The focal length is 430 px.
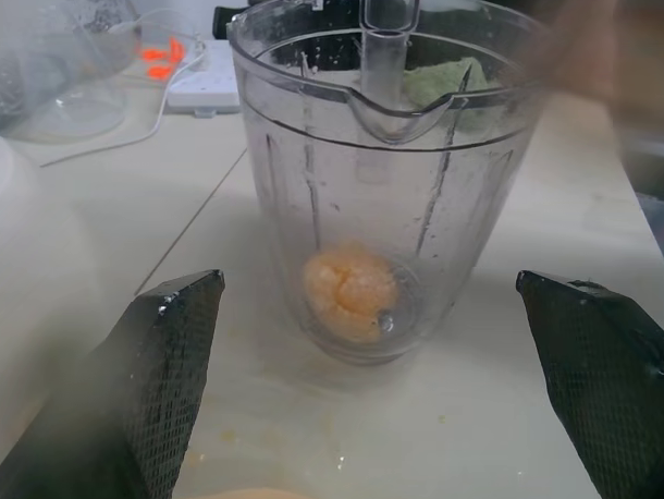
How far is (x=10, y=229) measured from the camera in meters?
0.136

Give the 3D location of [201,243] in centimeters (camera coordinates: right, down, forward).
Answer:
(-10.1, -0.5, 33.2)

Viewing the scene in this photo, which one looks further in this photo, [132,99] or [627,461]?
[132,99]

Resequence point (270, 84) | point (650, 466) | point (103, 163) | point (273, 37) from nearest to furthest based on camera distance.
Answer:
point (650, 466) < point (270, 84) < point (273, 37) < point (103, 163)

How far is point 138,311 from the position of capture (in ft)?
0.225

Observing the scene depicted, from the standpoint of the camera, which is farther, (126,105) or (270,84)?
(126,105)

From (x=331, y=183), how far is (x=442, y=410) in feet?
0.501

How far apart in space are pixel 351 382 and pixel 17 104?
0.464 m

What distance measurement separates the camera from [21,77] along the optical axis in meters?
0.430

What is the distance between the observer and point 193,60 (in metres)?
0.542

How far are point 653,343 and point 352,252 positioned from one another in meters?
0.129

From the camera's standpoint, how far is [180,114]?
487 mm

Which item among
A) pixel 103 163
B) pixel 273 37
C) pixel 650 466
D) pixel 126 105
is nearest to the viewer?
pixel 650 466

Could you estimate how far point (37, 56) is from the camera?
16.84 inches

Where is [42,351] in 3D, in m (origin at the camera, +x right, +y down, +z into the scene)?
(-0.100, 0.035, 0.146)

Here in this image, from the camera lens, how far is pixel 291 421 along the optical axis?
0.755ft

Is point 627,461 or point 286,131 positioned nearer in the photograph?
point 627,461

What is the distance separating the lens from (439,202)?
152 millimetres

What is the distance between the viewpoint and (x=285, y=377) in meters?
0.249

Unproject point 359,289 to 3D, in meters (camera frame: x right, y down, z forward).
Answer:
(0.013, 0.019, 0.207)

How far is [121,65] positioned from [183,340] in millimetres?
607

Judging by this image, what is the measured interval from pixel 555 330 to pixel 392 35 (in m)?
0.180
